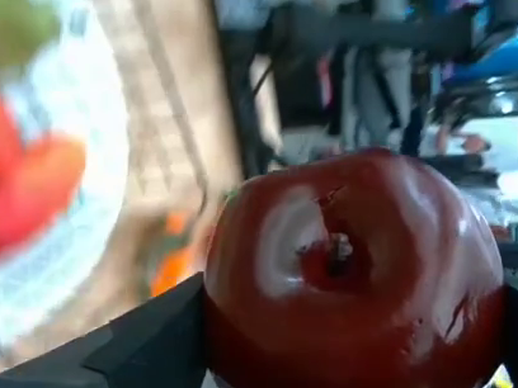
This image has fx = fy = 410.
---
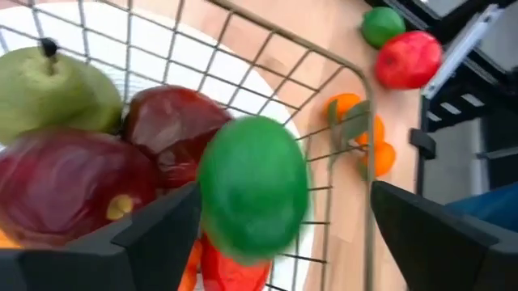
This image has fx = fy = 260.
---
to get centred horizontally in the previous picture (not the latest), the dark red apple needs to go left.
